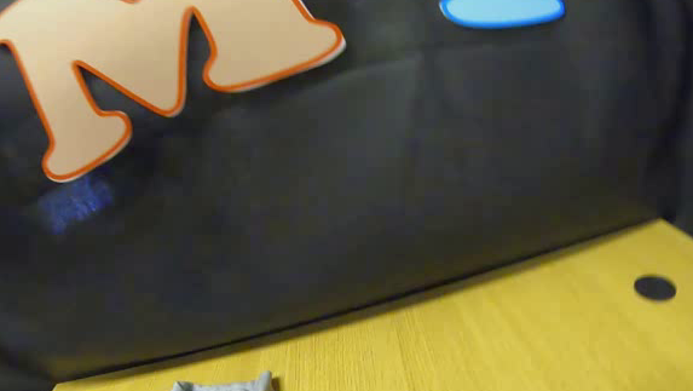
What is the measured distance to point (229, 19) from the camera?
0.38 meters

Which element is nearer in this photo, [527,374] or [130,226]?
[527,374]

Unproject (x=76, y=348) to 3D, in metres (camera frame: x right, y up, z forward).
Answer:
(-0.428, -0.241, 0.459)

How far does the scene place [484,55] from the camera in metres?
0.41

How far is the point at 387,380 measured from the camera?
0.37m

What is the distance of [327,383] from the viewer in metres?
0.39

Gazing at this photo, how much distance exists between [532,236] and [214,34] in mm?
464

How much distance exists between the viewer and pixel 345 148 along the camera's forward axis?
1.393 feet

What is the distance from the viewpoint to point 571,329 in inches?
14.04

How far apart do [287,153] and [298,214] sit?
0.265ft

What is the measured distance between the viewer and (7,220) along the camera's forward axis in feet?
1.25

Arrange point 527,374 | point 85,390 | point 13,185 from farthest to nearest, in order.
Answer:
point 85,390 > point 13,185 > point 527,374

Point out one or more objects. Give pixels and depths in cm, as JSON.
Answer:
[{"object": "yellow table", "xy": [582, 380], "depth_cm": 28.2}]

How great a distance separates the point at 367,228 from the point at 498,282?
8.27 inches

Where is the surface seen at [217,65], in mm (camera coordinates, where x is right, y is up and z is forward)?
(-133, 166, 387)

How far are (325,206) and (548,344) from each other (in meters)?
0.30

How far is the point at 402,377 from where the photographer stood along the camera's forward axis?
0.37m

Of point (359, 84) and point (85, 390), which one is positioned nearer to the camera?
point (359, 84)
